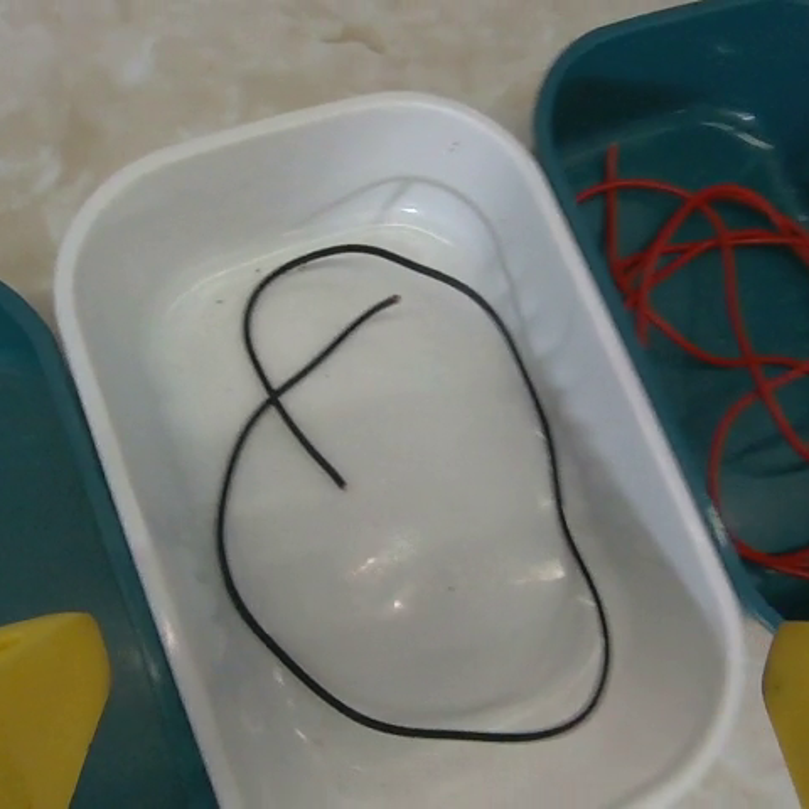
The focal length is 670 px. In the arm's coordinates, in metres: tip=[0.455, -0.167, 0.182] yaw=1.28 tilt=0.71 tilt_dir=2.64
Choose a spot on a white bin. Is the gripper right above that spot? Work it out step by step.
White bin: at (425, 589)
Where the gripper would land: (354, 600)
Error right in the picture ~ 0.027 m
Error up in the picture ~ 0.005 m
Picture right, in the arm's axes = (cos(yaw), sin(yaw)) = (cos(1.28), sin(1.28)) = (0.287, 0.958)
Picture up, in the arm's axes = (-sin(yaw), cos(yaw)) = (-0.958, 0.287)
Move = error right * picture right + error up * picture up = 0.027 * (0.287, 0.958) + 0.005 * (-0.958, 0.287) = (0.003, 0.027) m
New position = tip + move = (0.455, -0.167) + (0.003, 0.027) = (0.458, -0.140) m
Distance to move = sqrt(0.003**2 + 0.027**2) = 0.027 m
Lined up (within 0.02 m)? 0.027 >= 0.02, so no
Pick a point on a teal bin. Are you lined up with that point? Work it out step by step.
Teal bin: at (776, 96)
Where the gripper would land: (354, 600)
Error right in the picture ~ 0.181 m
Error up in the picture ~ 0.223 m
Picture right, in the arm's axes = (cos(yaw), sin(yaw)) = (cos(1.28), sin(1.28)) = (0.287, 0.958)
Picture up, in the arm's axes = (-sin(yaw), cos(yaw)) = (-0.958, 0.287)
Move = error right * picture right + error up * picture up = 0.181 * (0.287, 0.958) + 0.223 * (-0.958, 0.287) = (-0.162, 0.237) m
New position = tip + move = (0.455, -0.167) + (-0.162, 0.237) = (0.293, 0.070) m
Distance to move = sqrt((-0.162)**2 + 0.237**2) = 0.287 m
Lined up (within 0.02 m)? 0.287 >= 0.02, so no
